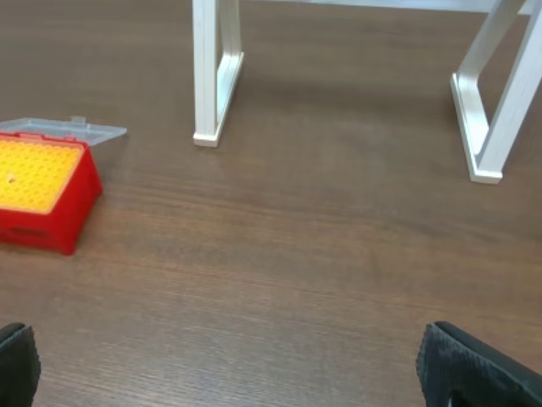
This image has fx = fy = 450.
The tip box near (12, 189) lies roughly 33.0cm from the fingertips.
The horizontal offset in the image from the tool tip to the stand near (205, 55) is 2.7cm left.
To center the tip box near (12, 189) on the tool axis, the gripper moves 18.5cm left and 10.2cm down.
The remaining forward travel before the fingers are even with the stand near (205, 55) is 36.0cm.
